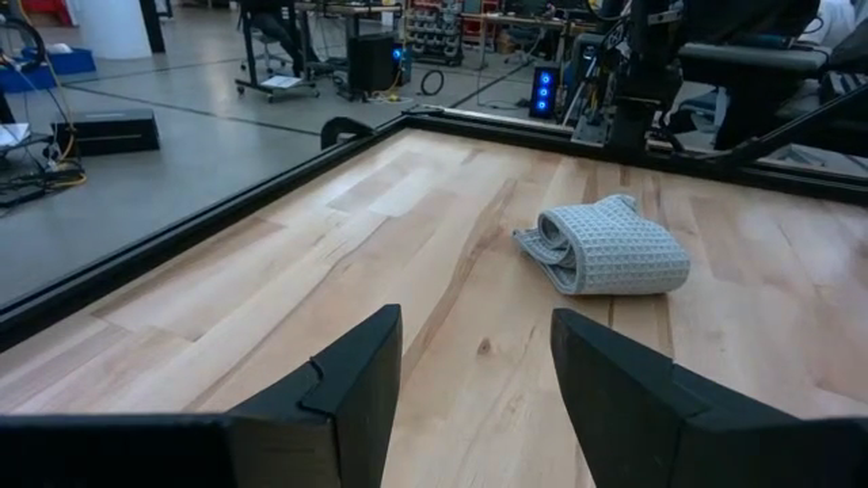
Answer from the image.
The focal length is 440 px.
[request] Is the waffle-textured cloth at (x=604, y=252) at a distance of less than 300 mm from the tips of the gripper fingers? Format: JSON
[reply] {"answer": true}
